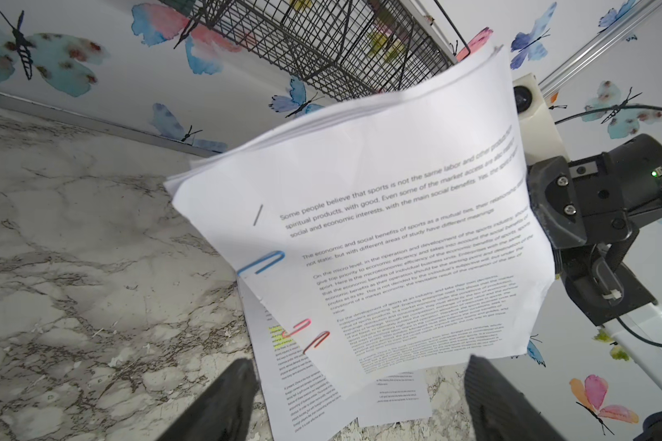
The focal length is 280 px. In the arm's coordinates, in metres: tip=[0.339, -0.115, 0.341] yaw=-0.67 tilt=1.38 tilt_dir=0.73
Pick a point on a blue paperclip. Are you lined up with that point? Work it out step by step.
Blue paperclip: at (278, 252)
Going straight down, the gripper lands: below the image
Gap right in the image: about -0.021 m
Gap up in the image: about 0.062 m
Image right, in the arm's axes = (cos(yaw), sin(yaw)) = (cos(-0.67), sin(-0.67)) = (0.784, -0.621)
Image up, in the arm's axes = (-sin(yaw), cos(yaw)) = (0.621, 0.784)
Move = gap right * image right + gap up * image up = -0.021 * (0.784, -0.621) + 0.062 * (0.621, 0.784) = (0.022, 0.062) m
Target = tip + move = (0.339, -0.115) + (0.022, 0.062) = (0.361, -0.053) m
Length of the move = sqrt(0.022^2 + 0.062^2) = 0.066 m
Lined up (within 0.02 m)? 0.066 >= 0.02, so no
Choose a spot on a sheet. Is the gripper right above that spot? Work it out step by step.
Sheet: at (377, 230)
Going straight down, the gripper lands: below the image
Gap right in the image: about 0.014 m
Gap up in the image: about 0.068 m
Image right, in the arm's axes = (cos(yaw), sin(yaw)) = (cos(-0.67), sin(-0.67)) = (0.784, -0.621)
Image up, in the arm's axes = (-sin(yaw), cos(yaw)) = (0.621, 0.784)
Move = gap right * image right + gap up * image up = 0.014 * (0.784, -0.621) + 0.068 * (0.621, 0.784) = (0.053, 0.045) m
Target = tip + move = (0.339, -0.115) + (0.053, 0.045) = (0.392, -0.070) m
Length of the move = sqrt(0.053^2 + 0.045^2) = 0.070 m
Lined up (within 0.02 m)? 0.070 >= 0.02, so no
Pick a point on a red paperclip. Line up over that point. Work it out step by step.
Red paperclip: at (297, 328)
Going straight down, the gripper lands: below the image
Gap right in the image: about 0.025 m
Gap up in the image: about 0.057 m
Image right, in the arm's axes = (cos(yaw), sin(yaw)) = (cos(-0.67), sin(-0.67)) = (0.784, -0.621)
Image up, in the arm's axes = (-sin(yaw), cos(yaw)) = (0.621, 0.784)
Move = gap right * image right + gap up * image up = 0.025 * (0.784, -0.621) + 0.057 * (0.621, 0.784) = (0.055, 0.029) m
Target = tip + move = (0.339, -0.115) + (0.055, 0.029) = (0.394, -0.086) m
Length of the move = sqrt(0.055^2 + 0.029^2) = 0.062 m
Lined up to begin with (within 0.02 m)? 0.062 >= 0.02, so no
